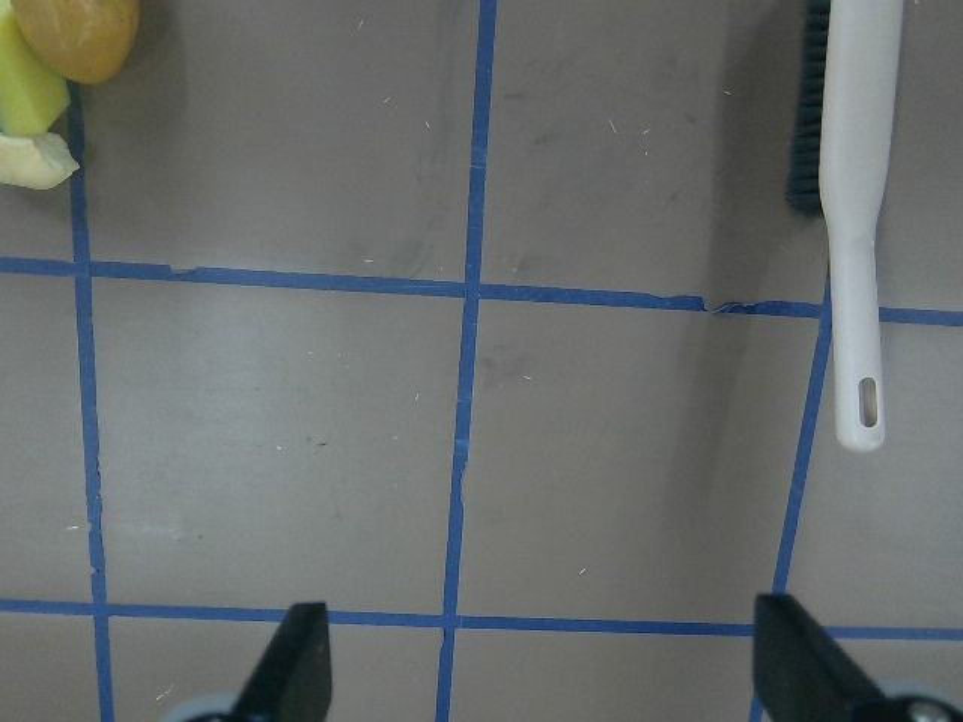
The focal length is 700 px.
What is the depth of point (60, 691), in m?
0.503
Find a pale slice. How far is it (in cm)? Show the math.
Location: (38, 161)
Edge pixels: (39, 136), (39, 188)
Apparent span = 188 - 136 = 52 px
True span: about 3.0 cm
Depth = focal length * true span / apparent span = 700 * 3.0 / 52 = 40.4 cm
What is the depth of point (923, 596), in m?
0.516
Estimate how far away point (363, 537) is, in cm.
48.6
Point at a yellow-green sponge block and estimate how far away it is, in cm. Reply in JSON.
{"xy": [35, 97], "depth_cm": 38.8}
